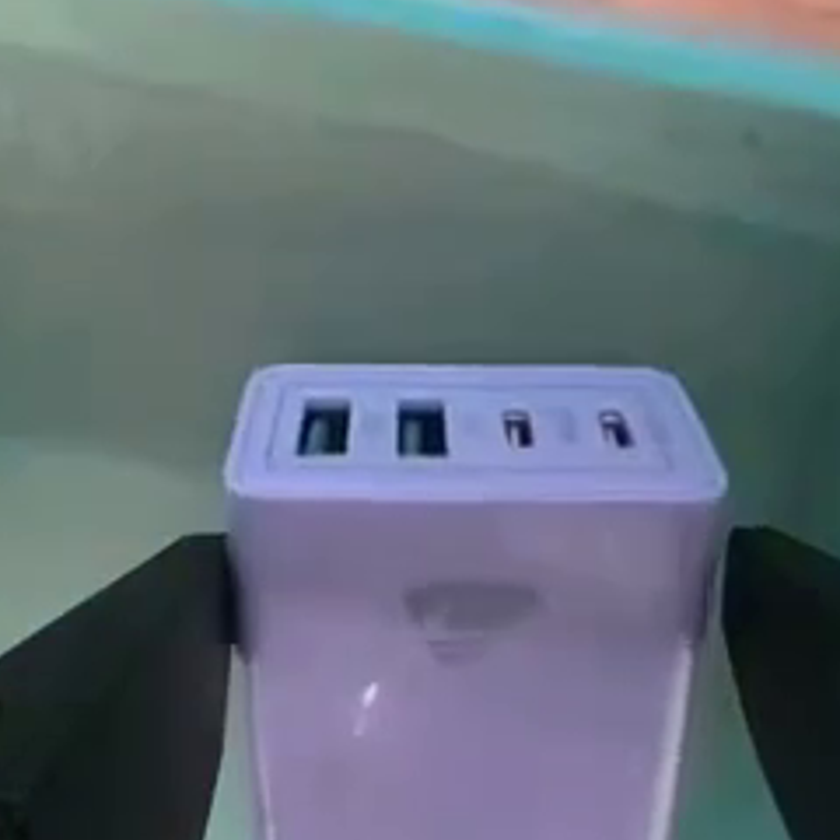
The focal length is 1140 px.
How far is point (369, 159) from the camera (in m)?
0.116
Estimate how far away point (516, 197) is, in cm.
11.8
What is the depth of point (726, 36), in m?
0.110
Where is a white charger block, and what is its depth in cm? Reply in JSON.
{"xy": [477, 505], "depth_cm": 9.6}
